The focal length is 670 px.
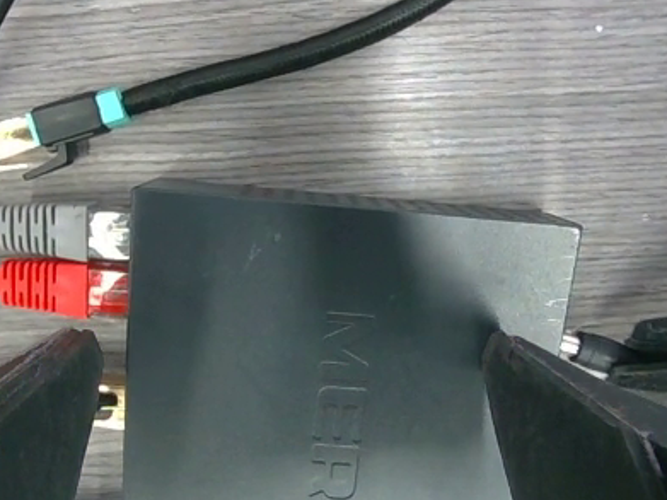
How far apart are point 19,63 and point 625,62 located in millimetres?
147

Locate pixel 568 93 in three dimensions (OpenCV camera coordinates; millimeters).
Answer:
(58, -39, 168)

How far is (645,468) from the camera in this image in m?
0.083

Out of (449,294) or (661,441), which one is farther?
(449,294)

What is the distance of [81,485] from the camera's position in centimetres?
18.0

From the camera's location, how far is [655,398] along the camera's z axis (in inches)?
6.07

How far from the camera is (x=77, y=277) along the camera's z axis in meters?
0.154

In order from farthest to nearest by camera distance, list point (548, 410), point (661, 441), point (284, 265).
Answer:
1. point (284, 265)
2. point (548, 410)
3. point (661, 441)

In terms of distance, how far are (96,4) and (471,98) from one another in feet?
0.305

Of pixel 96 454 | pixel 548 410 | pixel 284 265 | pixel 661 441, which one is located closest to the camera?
pixel 661 441

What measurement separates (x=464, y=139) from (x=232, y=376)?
3.19 inches

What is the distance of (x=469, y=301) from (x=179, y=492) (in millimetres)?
80

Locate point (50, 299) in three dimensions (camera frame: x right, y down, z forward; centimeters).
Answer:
(-6.7, 1.2, 15.6)

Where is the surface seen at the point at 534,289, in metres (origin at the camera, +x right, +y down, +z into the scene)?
(0.045, 0.009, 0.151)

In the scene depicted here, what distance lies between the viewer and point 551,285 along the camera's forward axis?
0.496ft

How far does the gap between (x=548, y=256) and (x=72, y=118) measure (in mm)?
112

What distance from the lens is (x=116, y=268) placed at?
0.510 ft

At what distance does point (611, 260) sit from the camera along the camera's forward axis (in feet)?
0.580

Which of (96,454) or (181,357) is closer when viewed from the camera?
(181,357)

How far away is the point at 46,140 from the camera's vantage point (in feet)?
0.501

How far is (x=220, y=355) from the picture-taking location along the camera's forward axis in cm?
14.9

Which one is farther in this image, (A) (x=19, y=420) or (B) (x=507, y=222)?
(B) (x=507, y=222)

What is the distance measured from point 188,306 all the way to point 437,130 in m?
0.074
